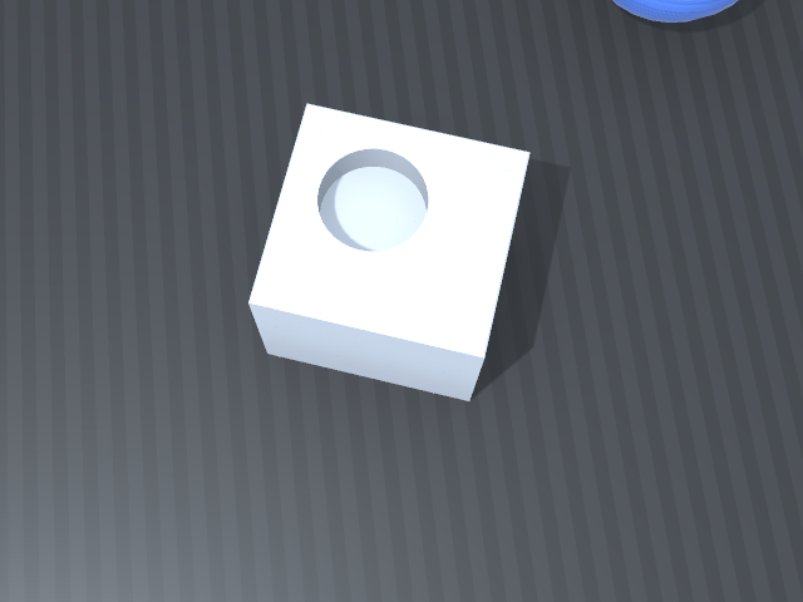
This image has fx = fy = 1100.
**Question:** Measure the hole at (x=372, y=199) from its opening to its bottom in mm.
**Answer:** 12 mm.

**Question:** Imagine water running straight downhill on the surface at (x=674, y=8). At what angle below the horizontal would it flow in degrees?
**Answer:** 86°.

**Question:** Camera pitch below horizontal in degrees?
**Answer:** 72°.

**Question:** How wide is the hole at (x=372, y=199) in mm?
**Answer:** 32 mm.

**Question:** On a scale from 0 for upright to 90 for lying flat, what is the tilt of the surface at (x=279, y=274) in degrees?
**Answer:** 90°.

